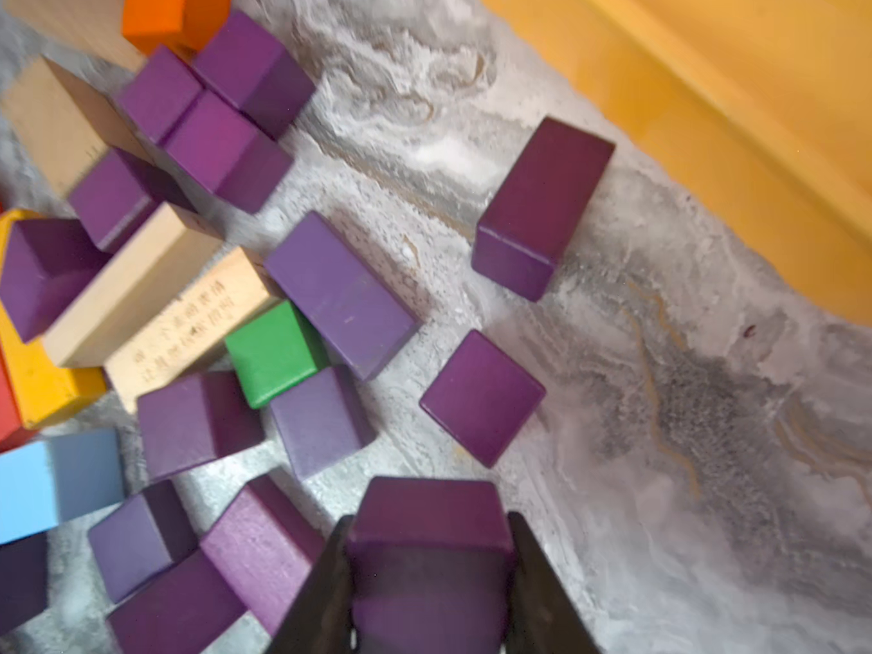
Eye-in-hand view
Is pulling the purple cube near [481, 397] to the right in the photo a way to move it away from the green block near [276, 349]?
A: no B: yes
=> B
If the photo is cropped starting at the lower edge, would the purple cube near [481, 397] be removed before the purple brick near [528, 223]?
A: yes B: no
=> A
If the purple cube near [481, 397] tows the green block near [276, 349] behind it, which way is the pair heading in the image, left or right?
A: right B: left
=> A
